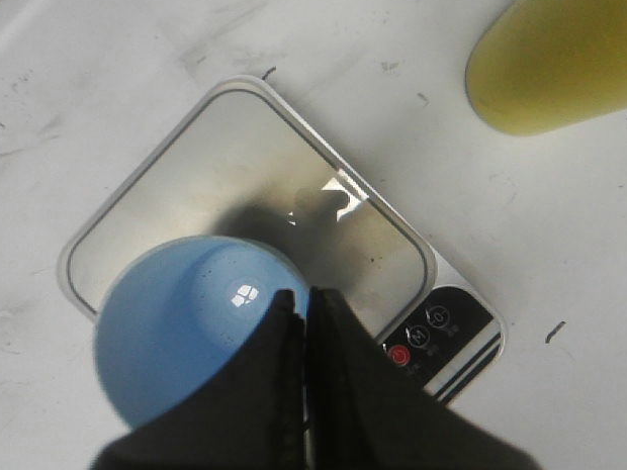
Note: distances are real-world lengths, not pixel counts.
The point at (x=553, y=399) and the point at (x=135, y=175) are 25.0 centimeters apart.
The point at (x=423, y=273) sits 23.8 centimeters from the camera.
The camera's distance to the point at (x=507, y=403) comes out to 27.8 centimeters.
